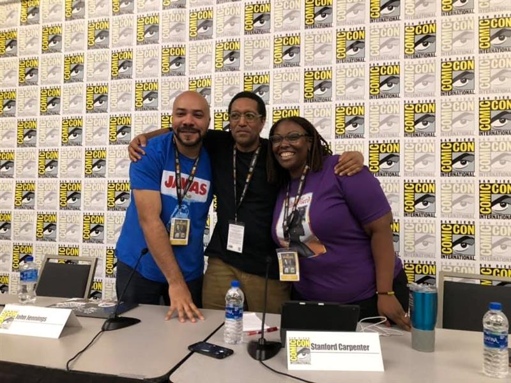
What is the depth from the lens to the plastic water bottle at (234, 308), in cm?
125.8
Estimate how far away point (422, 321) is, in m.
1.17
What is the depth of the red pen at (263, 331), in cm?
138.6
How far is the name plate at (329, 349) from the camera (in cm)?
107.9
